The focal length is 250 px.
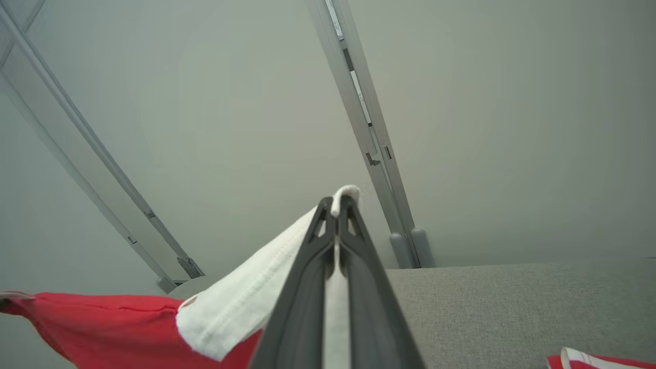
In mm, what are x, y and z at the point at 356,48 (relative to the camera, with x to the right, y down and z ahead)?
(45, -210, 392)

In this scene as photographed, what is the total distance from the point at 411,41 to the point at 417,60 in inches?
1.09

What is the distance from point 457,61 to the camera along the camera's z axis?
36.2cm

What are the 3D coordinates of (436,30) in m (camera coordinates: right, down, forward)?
(0.151, -0.212, 0.347)

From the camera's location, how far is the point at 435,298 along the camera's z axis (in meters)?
0.34

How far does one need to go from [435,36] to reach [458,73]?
6.3cm

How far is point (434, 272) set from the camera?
0.38 meters

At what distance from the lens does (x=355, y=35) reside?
15.22 inches

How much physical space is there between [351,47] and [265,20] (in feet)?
0.50

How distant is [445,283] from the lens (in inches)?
13.99

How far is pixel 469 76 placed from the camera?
37.1 cm

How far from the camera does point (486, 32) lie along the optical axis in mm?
339

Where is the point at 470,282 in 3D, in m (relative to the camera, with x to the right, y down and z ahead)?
(0.195, 0.136, 0.341)

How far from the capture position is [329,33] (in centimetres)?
39.7

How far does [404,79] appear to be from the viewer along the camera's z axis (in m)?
0.39

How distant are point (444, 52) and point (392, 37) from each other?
7.8 cm
